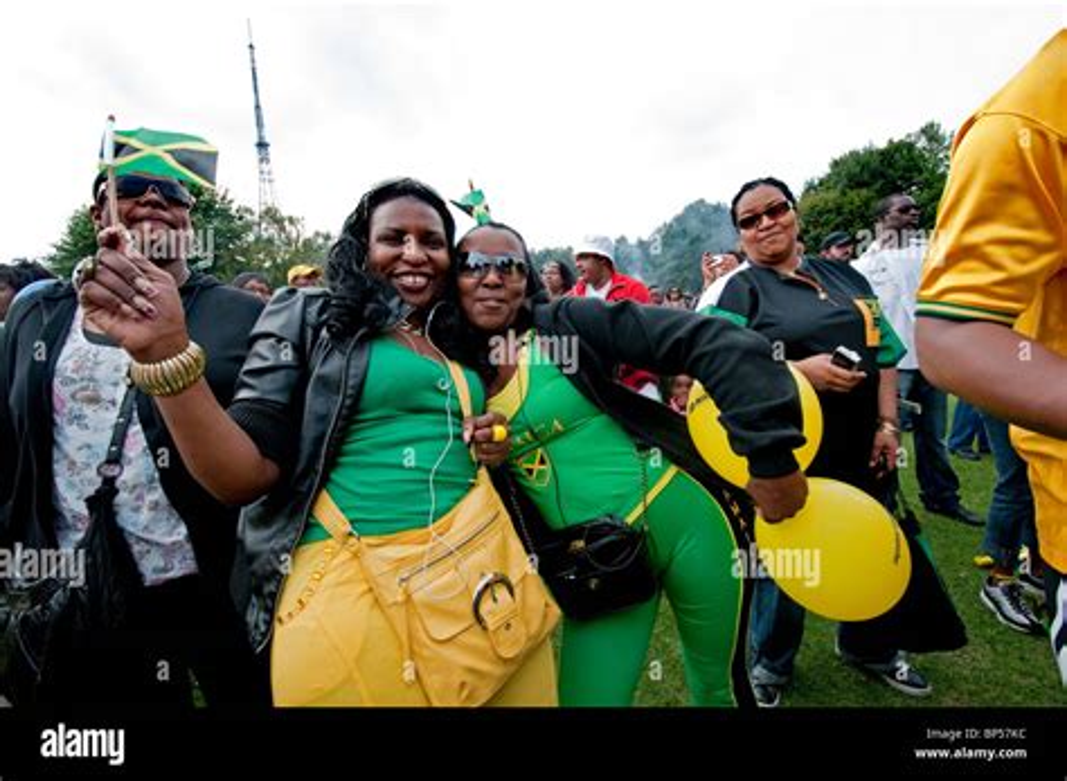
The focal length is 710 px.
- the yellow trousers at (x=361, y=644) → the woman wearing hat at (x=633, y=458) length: 2 feet
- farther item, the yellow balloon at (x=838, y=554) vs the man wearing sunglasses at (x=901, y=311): the man wearing sunglasses
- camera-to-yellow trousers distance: 4 feet
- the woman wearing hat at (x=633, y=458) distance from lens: 5 feet
